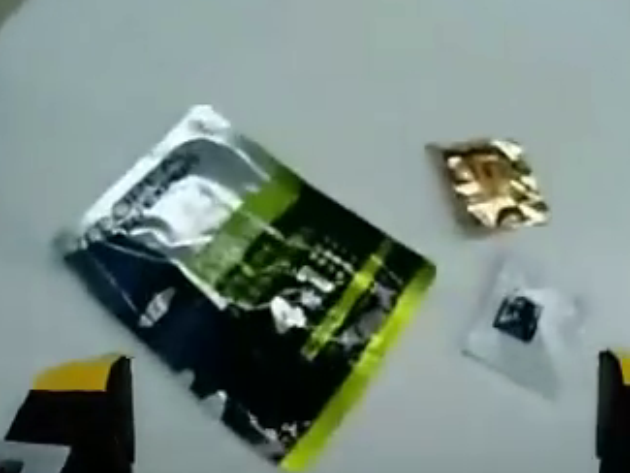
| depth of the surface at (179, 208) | 20.0 cm. |
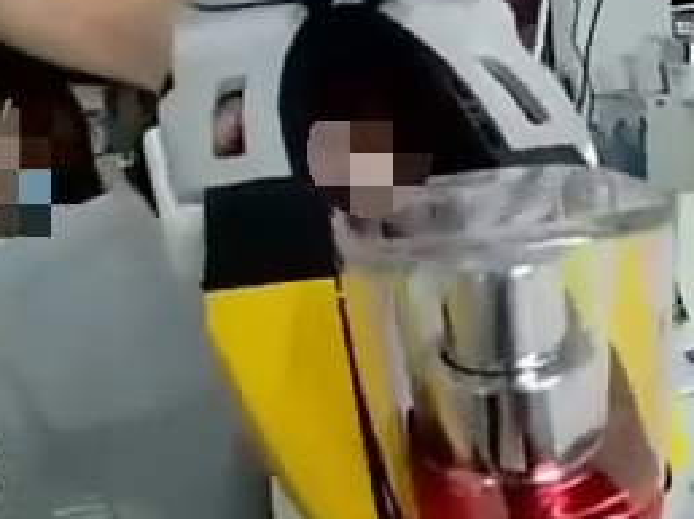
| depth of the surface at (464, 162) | 12.6 cm. |
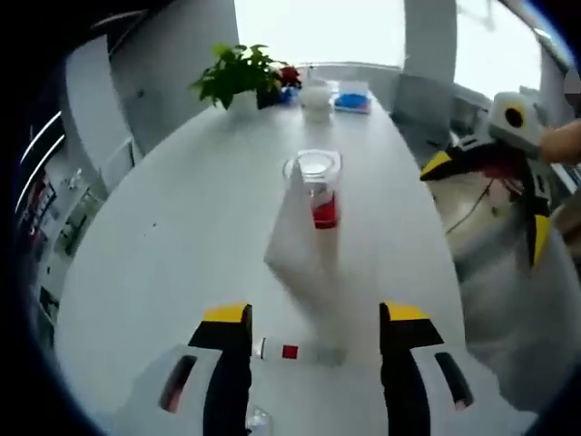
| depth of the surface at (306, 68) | 111.6 cm. |
